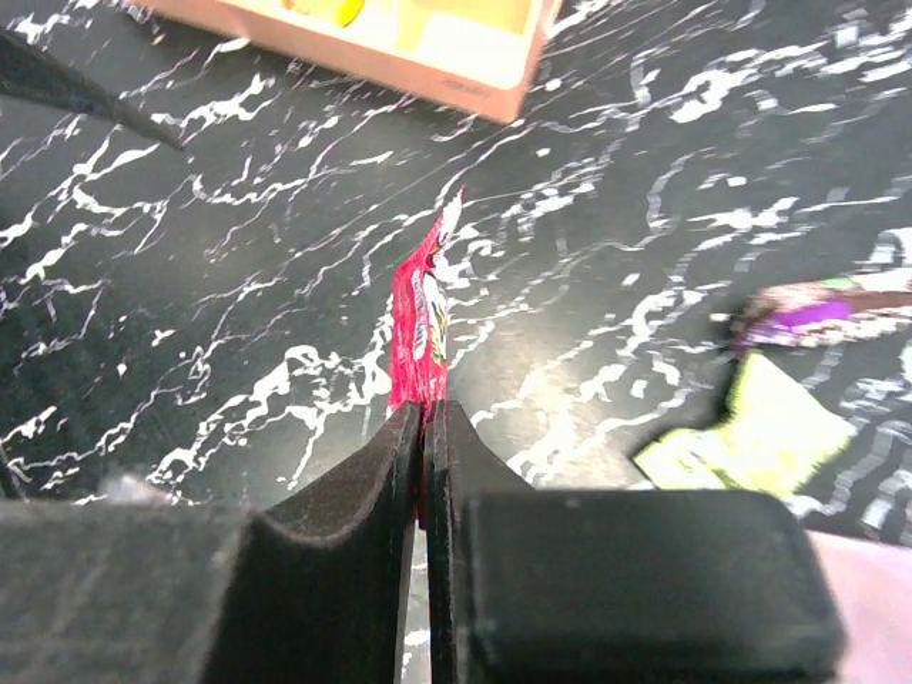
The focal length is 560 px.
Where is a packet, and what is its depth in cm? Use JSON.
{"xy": [852, 307], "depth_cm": 30.7}
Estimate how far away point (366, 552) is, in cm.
6.7
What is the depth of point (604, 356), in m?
0.352
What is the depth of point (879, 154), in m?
0.357
